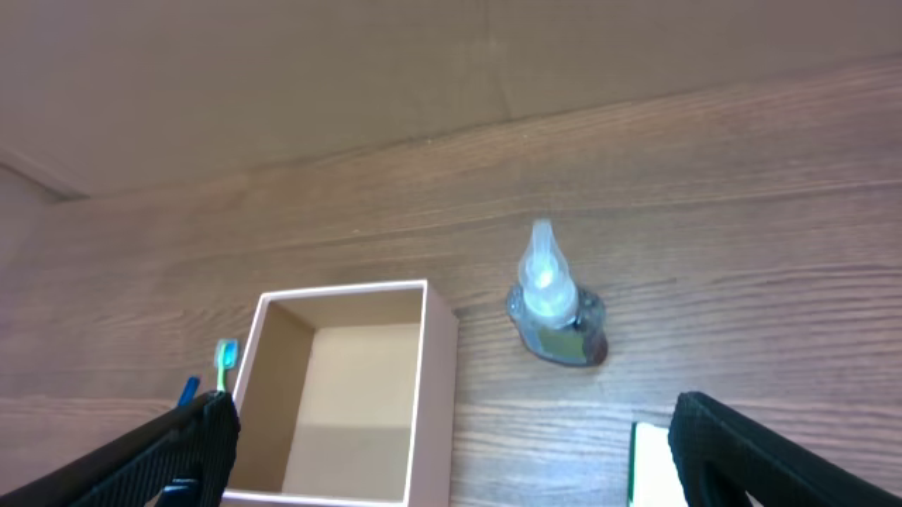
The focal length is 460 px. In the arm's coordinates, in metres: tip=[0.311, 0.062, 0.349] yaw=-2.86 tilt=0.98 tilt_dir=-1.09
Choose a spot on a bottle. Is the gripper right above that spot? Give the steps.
Bottle: at (554, 304)
Spot straight below the gripper: (568, 492)
Error right in the image ≈ 0.014 m (measured parallel to the ground, though from here the point appears left of the landing spot)
Error up in the image ≈ 0.123 m
Image right, in the arm's axes = (cos(yaw), sin(yaw)) = (cos(-2.86), sin(-2.86)) = (-0.961, -0.278)
Image up, in the arm's axes = (-sin(yaw), cos(yaw)) = (0.278, -0.961)
Move = error right × image right + error up × image up = 0.014 × (-0.961, -0.278) + 0.123 × (0.278, -0.961) = (0.021, -0.122) m
New position = tip + move = (0.311, 0.062) + (0.021, -0.122) = (0.332, -0.060) m
Distance to move = √(0.021² + (-0.122)²) = 0.124 m
Lined up (within 0.02 m)? 0.124 ≥ 0.02, so no
